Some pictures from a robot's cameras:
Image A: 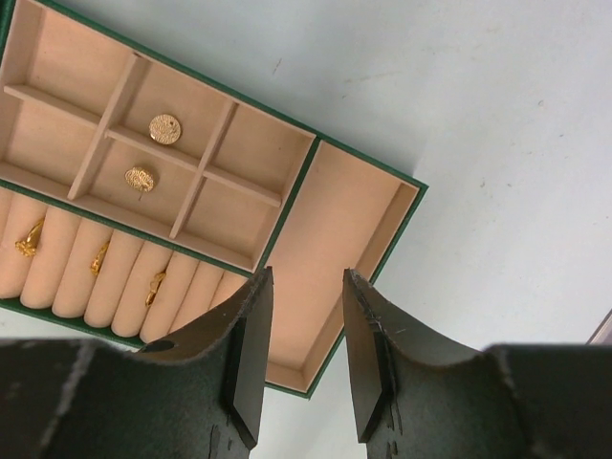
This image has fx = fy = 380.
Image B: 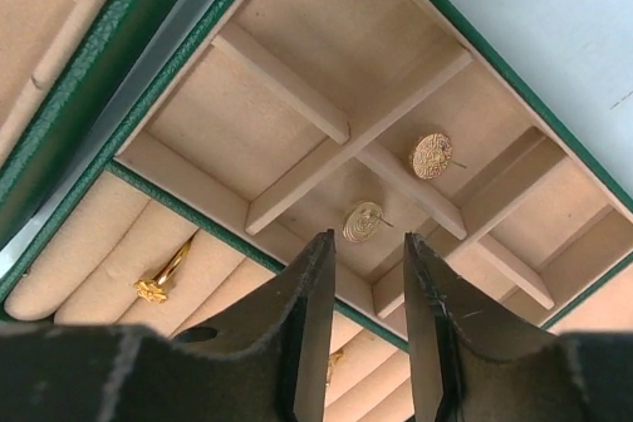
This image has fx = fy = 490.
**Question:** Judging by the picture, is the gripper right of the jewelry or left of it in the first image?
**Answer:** right

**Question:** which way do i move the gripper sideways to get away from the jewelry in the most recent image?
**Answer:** left

